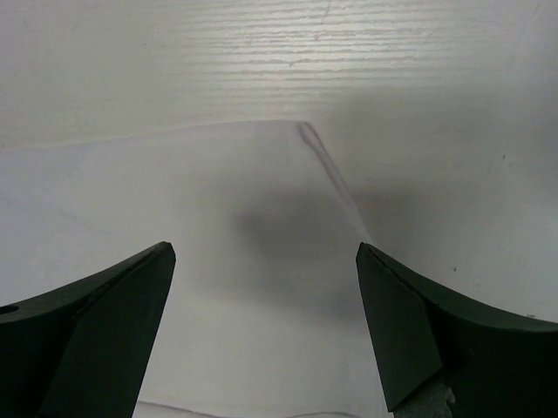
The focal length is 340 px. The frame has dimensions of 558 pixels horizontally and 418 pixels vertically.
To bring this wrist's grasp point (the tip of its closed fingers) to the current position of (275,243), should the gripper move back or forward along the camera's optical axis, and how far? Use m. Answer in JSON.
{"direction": "forward", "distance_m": 0.060}

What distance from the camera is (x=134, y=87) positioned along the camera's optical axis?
7.62 inches

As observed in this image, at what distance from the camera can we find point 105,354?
0.092m

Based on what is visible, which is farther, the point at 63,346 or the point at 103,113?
the point at 103,113

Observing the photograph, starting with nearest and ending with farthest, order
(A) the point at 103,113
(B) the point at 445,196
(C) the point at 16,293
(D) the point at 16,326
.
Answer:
(D) the point at 16,326, (B) the point at 445,196, (A) the point at 103,113, (C) the point at 16,293

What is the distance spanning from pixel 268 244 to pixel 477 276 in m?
0.121

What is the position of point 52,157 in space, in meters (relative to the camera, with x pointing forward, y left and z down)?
(0.220, 0.147, -0.037)

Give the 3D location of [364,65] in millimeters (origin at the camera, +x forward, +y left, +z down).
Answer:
(166, -42, -73)

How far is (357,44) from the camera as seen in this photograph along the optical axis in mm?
164

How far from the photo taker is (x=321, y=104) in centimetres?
17.7

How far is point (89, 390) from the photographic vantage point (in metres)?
0.085

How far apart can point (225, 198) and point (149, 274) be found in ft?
0.295

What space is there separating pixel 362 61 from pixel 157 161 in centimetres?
12.9

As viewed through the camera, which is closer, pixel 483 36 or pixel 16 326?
pixel 16 326

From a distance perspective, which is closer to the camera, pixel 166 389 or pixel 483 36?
pixel 483 36

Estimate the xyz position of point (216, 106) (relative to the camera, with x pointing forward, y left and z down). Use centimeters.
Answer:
(18.8, 3.5, -5.9)

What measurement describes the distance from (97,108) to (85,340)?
164 millimetres

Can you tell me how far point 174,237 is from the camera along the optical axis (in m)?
0.222

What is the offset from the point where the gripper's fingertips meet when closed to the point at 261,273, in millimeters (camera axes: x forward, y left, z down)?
(69, 5, 22)

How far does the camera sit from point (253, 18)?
0.556ft

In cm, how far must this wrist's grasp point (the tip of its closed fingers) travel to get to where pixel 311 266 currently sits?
6.7

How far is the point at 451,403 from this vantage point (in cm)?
7.4

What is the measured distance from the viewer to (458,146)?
17.0 cm

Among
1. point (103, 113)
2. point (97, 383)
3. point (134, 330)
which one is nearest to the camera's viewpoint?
point (97, 383)

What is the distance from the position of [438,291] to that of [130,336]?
0.094 metres

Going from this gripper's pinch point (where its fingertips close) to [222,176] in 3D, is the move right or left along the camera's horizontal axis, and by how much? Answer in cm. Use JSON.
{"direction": "left", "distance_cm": 2.7}

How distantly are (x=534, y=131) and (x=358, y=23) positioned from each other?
0.324 feet
